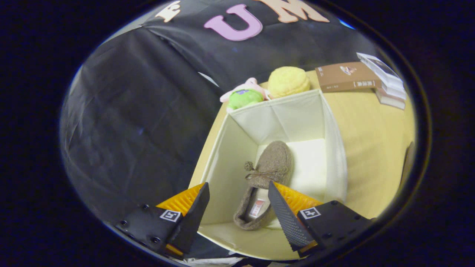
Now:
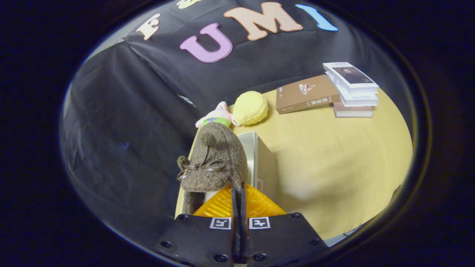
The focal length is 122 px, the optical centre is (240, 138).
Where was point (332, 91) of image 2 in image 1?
[374, 76]
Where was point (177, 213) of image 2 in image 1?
hidden
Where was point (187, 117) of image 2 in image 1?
[208, 93]
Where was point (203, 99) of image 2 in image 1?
[227, 76]
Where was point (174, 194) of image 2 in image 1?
[184, 182]
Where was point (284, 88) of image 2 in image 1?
[324, 68]
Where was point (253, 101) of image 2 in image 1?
[295, 74]
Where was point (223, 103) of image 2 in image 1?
[253, 79]
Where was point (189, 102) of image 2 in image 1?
[210, 80]
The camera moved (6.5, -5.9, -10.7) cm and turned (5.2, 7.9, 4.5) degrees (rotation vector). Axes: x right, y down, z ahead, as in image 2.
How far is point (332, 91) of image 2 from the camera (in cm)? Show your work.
In image 1: (374, 76)
Lens distortion: too large to triangulate
Depth by eye ≈ 32.9 cm
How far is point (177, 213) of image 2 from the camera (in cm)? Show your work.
In image 1: hidden, so can't triangulate
Depth by eye ≈ 49.1 cm
